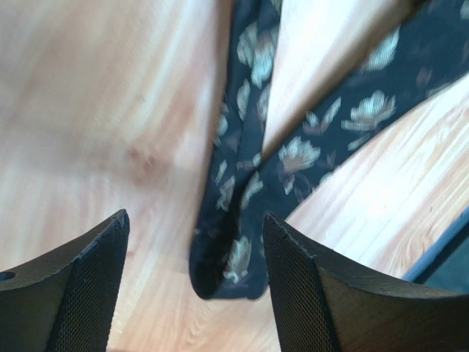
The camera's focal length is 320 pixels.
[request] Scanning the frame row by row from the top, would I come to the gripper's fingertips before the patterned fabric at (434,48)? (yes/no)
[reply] No.
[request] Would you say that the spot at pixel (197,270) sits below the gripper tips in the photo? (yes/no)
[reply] Yes.
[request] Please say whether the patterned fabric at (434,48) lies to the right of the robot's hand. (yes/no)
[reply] Yes
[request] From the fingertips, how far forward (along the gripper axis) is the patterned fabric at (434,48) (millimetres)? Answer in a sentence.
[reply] The axial distance from the jaws to the patterned fabric at (434,48) is 101 millimeters.
